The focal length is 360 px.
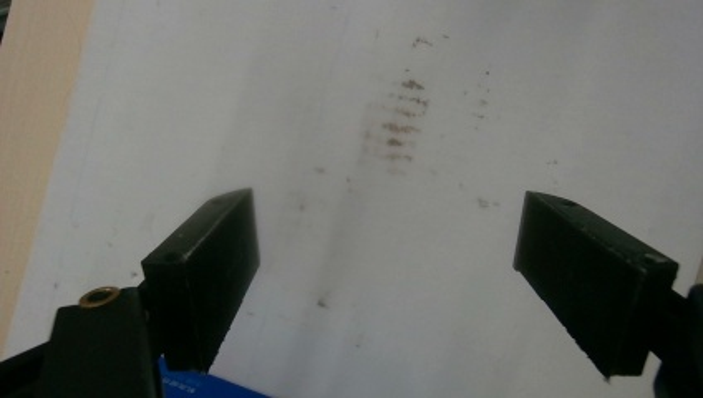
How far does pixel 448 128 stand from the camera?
0.270 meters

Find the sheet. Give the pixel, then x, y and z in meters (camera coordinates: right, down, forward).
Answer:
(465, 274), at (0.085, 0.057, 0.271)

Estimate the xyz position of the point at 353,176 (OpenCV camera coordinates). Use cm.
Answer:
(0.2, -1.7, 27.5)

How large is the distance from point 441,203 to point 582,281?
0.192 meters

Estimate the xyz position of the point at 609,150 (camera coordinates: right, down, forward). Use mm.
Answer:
(189, -36, 262)

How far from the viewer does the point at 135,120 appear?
28.7cm

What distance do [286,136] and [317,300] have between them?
0.129m

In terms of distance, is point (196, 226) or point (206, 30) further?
point (206, 30)

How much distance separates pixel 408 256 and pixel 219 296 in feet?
0.690

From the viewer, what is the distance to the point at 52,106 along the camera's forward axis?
0.958 ft

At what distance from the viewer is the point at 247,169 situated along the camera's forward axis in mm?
281

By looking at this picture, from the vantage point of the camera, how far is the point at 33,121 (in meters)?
0.293

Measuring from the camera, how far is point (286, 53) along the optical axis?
0.278m

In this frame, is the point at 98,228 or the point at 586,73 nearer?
the point at 586,73

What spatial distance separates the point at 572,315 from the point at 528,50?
0.241 m

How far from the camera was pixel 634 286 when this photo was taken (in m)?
0.067

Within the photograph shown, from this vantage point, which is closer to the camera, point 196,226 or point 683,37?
point 196,226

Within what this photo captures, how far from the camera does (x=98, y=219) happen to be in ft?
0.954
